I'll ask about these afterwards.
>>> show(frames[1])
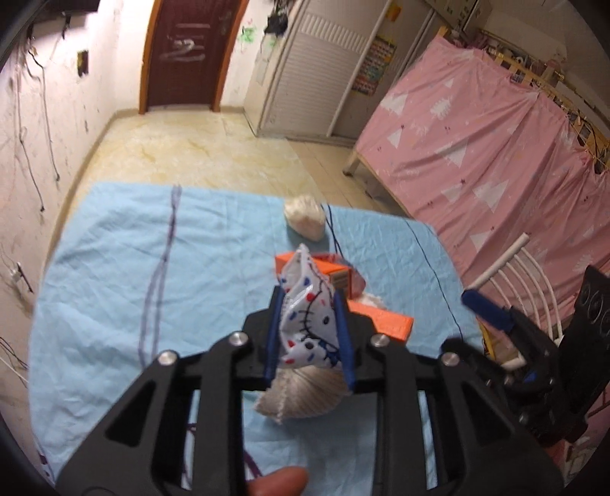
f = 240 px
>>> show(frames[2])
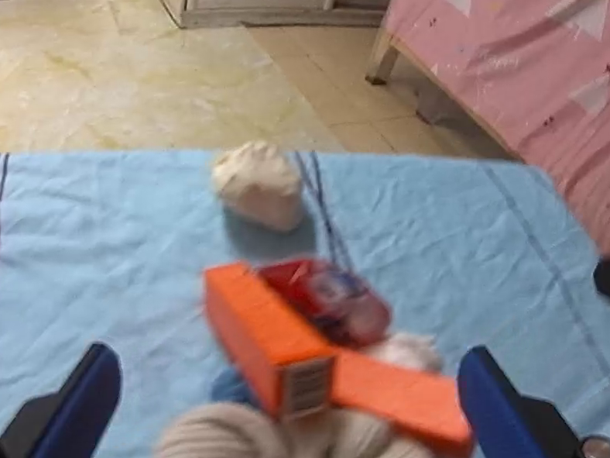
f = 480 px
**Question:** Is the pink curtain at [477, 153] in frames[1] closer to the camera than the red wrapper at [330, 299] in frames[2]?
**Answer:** No.

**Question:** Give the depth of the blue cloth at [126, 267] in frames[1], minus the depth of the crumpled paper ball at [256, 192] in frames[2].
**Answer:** -3 inches.

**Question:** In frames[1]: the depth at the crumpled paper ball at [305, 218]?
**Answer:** Roughly 10 inches.

